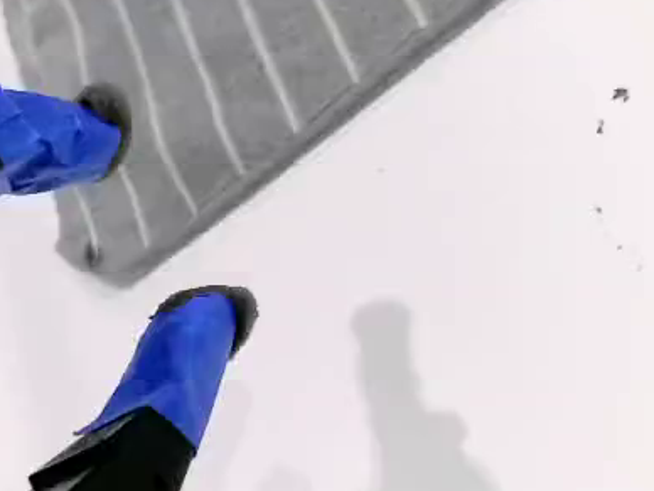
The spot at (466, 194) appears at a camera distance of 189 mm.
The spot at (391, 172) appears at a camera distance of 199 mm.
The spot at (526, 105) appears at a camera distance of 183 mm.
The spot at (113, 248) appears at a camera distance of 252 mm.
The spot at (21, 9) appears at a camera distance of 288 mm.
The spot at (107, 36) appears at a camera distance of 260 mm.
